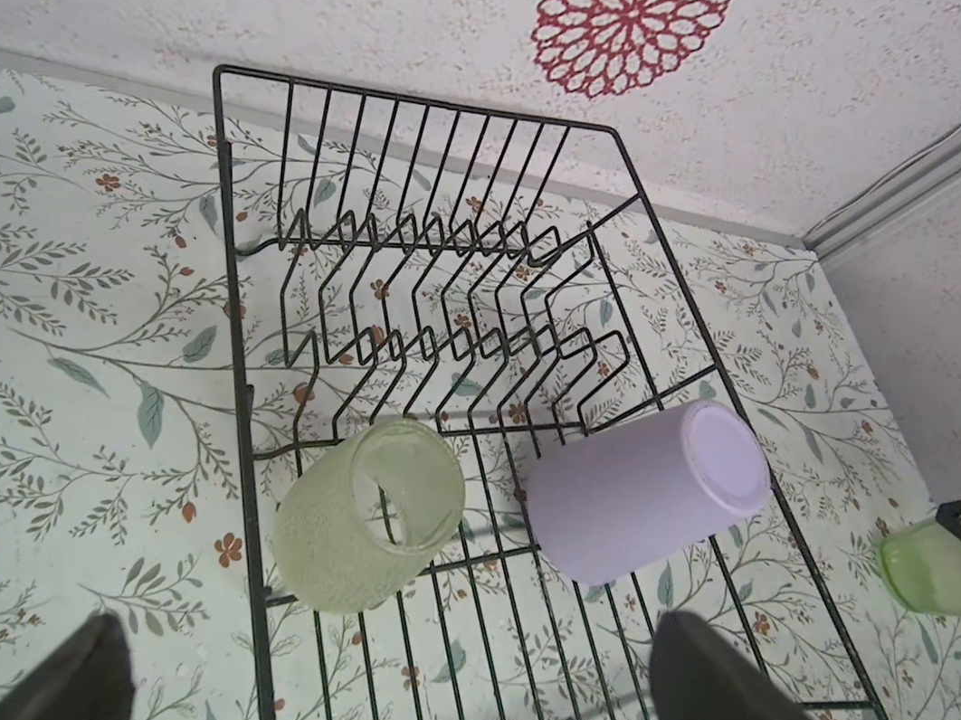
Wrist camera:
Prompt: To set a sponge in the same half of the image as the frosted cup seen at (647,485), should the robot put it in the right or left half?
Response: right

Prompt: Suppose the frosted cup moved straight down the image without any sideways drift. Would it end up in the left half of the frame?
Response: no

